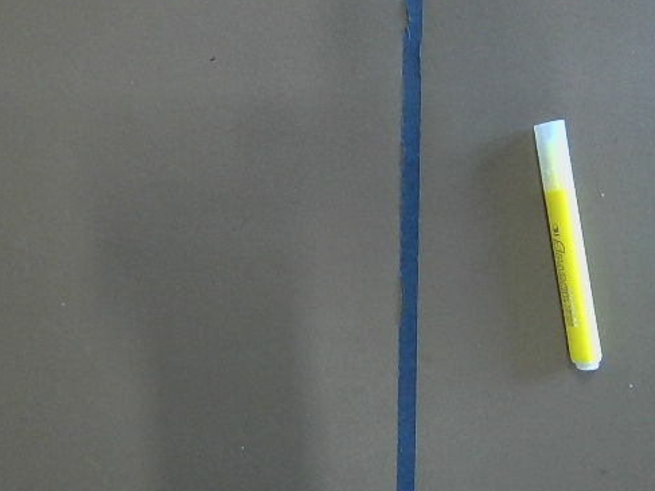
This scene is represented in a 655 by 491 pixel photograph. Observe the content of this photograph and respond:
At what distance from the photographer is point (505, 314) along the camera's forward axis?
0.339 m

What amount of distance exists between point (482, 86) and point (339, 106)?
3.03 inches

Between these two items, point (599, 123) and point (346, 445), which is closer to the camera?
point (599, 123)

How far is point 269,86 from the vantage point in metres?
0.340

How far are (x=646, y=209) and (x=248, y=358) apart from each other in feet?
0.760

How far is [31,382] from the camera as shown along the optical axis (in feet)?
1.197

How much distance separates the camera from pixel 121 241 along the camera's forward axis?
0.354 meters

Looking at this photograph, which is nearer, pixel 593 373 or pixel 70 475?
pixel 593 373

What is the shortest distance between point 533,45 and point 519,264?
11.7cm

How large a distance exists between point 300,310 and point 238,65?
0.457ft

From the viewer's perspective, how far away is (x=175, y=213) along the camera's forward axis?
0.350 metres

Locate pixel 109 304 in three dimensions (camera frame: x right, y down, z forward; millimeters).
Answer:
(-124, 34, 358)

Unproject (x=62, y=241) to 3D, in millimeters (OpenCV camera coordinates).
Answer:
(-151, -2, 357)

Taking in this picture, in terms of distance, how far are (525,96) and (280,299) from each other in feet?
0.567

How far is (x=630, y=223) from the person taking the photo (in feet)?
1.082

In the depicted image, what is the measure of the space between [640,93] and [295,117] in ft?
0.603

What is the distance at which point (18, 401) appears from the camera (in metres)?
0.367

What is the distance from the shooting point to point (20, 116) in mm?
354

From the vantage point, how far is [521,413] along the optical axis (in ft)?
1.124

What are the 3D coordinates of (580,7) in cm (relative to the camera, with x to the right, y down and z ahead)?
(13.3, -12.5, 32.3)

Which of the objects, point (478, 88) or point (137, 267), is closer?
point (478, 88)
